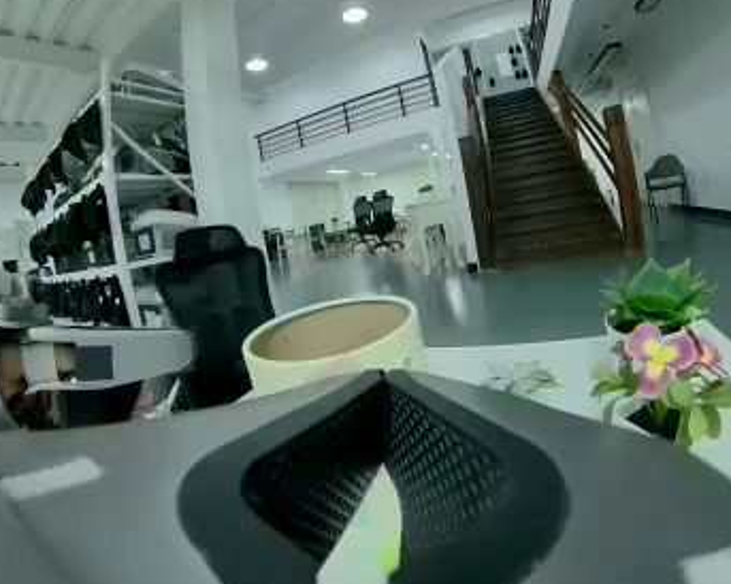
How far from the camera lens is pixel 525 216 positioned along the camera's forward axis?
2.984m

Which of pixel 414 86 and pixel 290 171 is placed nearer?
pixel 414 86

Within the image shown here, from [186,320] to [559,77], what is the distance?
15.308 ft

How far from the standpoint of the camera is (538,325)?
1695 millimetres

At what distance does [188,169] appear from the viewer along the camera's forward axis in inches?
62.80

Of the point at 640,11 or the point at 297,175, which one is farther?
the point at 297,175

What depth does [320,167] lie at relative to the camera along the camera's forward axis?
6012mm

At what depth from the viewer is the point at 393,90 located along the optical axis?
521.3 centimetres

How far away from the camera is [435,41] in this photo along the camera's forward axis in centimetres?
471.4

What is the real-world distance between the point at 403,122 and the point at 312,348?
5.765 metres

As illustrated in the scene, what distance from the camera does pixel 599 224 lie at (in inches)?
101.34

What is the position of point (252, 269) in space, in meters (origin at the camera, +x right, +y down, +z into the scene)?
(-0.534, -0.094, 1.500)

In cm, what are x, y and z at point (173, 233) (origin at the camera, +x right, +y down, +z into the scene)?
(-98.0, -26.0, 150.9)

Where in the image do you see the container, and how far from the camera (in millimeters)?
[333, 335], 400 millimeters

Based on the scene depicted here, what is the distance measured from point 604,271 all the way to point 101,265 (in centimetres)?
314.4

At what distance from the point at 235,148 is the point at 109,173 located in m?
0.629

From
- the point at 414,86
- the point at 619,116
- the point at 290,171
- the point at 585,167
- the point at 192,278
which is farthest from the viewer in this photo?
the point at 290,171

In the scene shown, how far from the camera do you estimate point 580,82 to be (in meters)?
3.248
